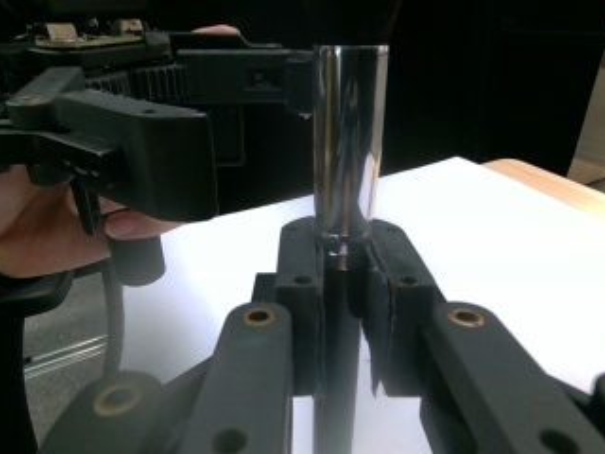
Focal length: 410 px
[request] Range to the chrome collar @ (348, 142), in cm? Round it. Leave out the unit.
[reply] 8
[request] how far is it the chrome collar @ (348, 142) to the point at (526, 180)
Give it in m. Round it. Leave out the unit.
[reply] 0.60
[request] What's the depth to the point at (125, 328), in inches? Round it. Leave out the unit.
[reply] 15
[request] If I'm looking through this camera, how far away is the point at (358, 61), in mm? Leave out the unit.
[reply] 69
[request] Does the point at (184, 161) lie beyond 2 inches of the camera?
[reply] Yes
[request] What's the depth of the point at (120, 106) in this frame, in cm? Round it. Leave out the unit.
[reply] 9
